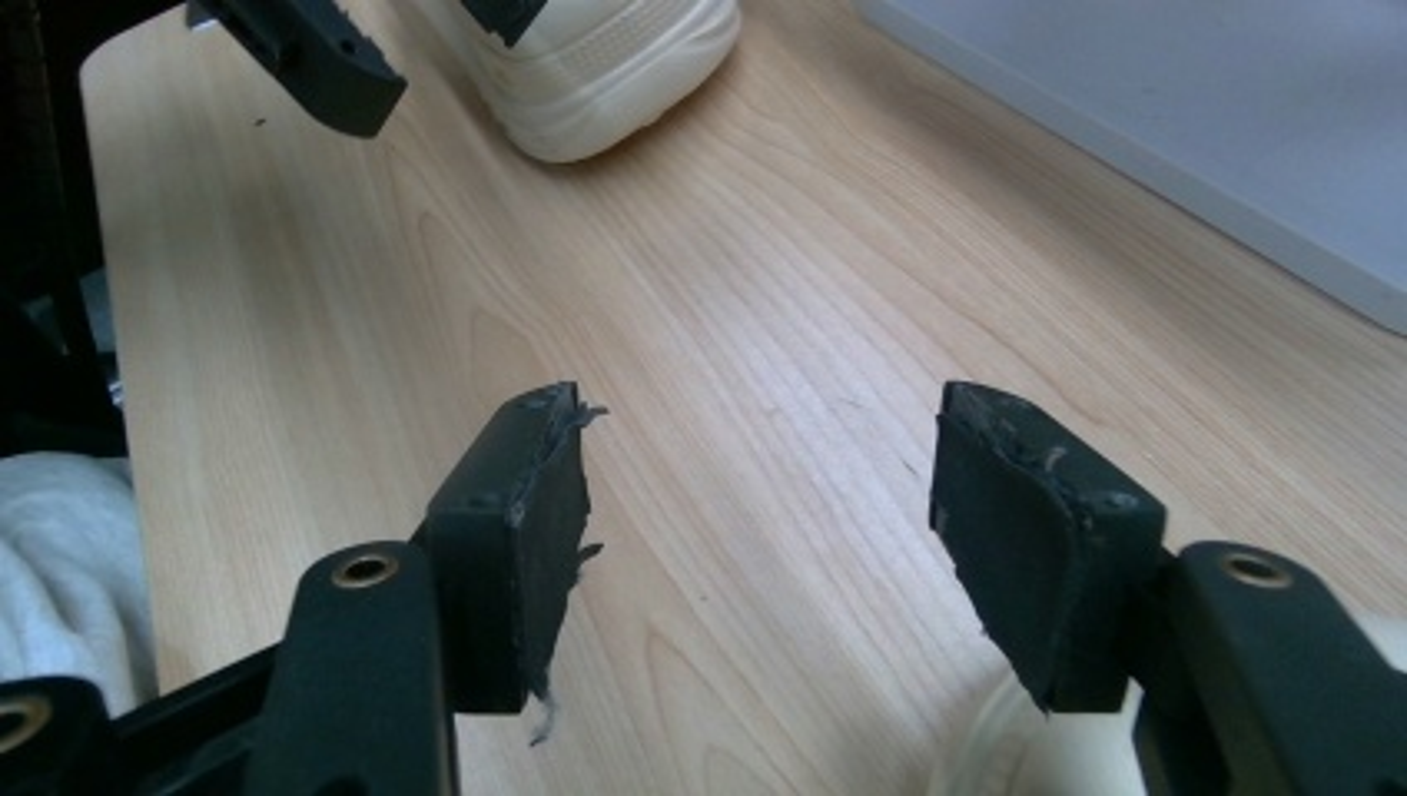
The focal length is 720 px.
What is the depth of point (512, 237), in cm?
26.3
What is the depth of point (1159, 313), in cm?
20.1
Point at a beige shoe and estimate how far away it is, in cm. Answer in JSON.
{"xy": [608, 58], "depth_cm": 24.5}
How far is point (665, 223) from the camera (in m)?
0.252
